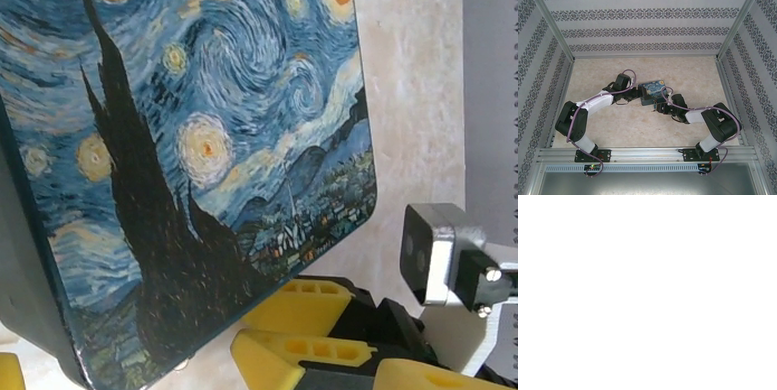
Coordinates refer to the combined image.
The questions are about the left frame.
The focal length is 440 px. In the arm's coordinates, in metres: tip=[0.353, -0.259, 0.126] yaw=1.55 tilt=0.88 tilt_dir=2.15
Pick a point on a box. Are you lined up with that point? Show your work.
Box: at (183, 136)
Going straight down, the gripper lands at: (107, 343)
Gap right in the image ≈ 0.025 m
Gap up in the image ≈ 0.059 m
Image right, in the arm's axes = (cos(yaw), sin(yaw)) = (cos(1.55), sin(1.55)) = (0.021, 1.000)
Image up, in the arm's axes = (-sin(yaw), cos(yaw)) = (-1.000, 0.021)
Move = gap right × image right + gap up × image up = 0.025 × (0.021, 1.000) + 0.059 × (-1.000, 0.021) = (-0.058, 0.026) m
Target = tip + move = (0.353, -0.259) + (-0.058, 0.026) = (0.295, -0.233) m
Length of the move = √((-0.058)² + 0.026²) = 0.064 m
Lined up (within 0.02 m)? 0.064 ≥ 0.02, so no
